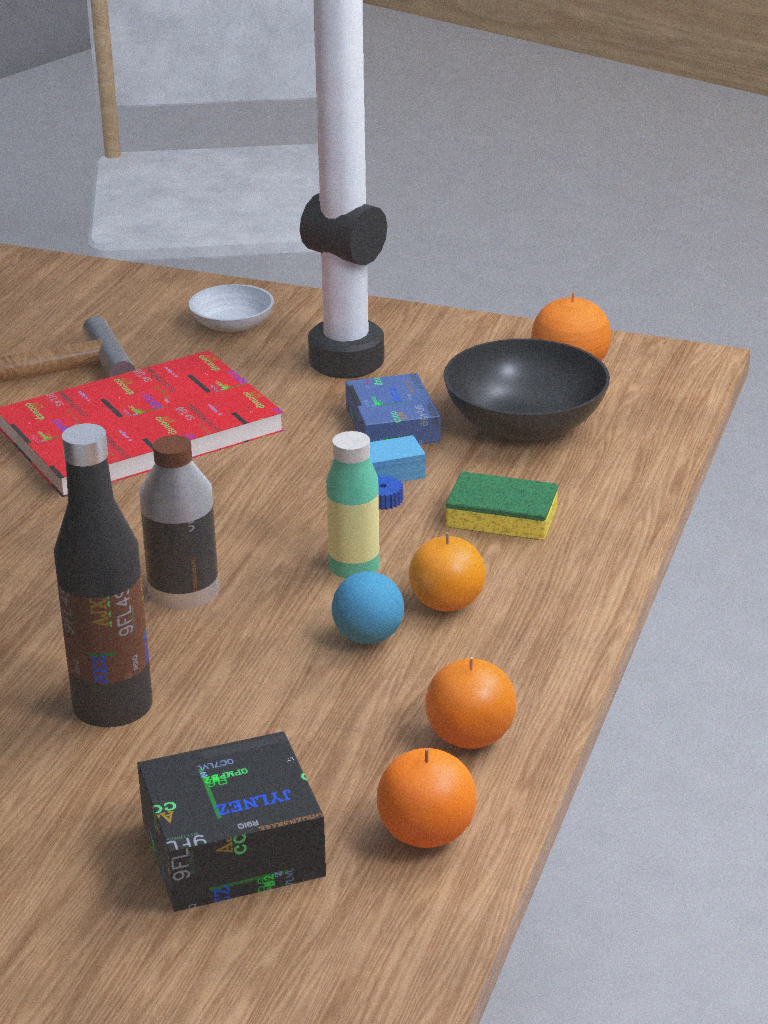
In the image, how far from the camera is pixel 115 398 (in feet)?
5.87

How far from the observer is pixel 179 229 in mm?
2984

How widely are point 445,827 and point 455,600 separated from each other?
281 mm

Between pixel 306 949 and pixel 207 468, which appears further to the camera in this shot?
pixel 207 468

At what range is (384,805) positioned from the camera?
49.26 inches

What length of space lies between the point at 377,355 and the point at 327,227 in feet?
0.47

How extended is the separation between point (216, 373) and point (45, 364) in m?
0.17

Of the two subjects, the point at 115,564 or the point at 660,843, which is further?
the point at 660,843

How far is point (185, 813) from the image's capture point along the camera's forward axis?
4.016 feet

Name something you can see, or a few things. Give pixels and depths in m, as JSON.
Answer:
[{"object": "sponge", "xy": [501, 505], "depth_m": 1.602}, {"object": "hammer", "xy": [71, 355], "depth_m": 1.867}]

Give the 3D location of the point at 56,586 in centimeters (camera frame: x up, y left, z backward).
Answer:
(-6.1, 27.0, -155.0)

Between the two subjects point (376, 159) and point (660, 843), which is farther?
point (376, 159)

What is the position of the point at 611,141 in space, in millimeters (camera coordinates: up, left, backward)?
(905, -556, -4595)

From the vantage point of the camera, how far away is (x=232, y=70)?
10.525 feet

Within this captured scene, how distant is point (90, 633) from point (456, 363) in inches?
22.40

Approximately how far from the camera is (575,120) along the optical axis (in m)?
4.72

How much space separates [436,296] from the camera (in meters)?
3.85

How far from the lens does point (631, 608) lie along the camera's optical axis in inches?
59.59
